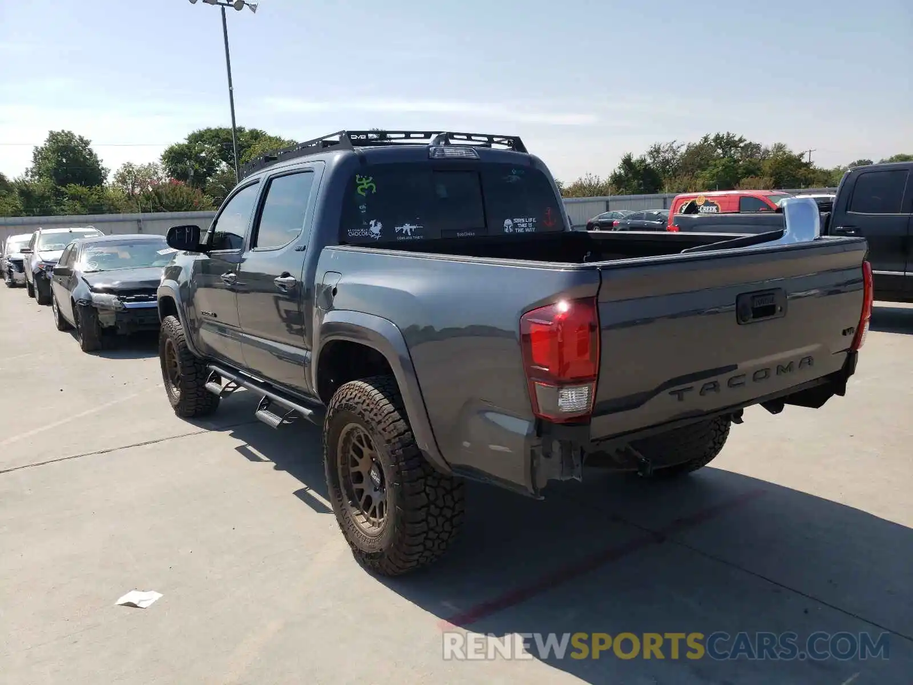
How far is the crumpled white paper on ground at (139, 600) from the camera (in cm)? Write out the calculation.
Endpoints: (118, 598), (158, 600)
Real size ≈ 19.6 cm
Size in the image = √((158 − 118)² + (600 − 598)²) = 40 px
Focal length ≈ 720 px
Depth = focal length × real size ÷ size in the image = 720 × 19.6 ÷ 40 = 352.8 cm
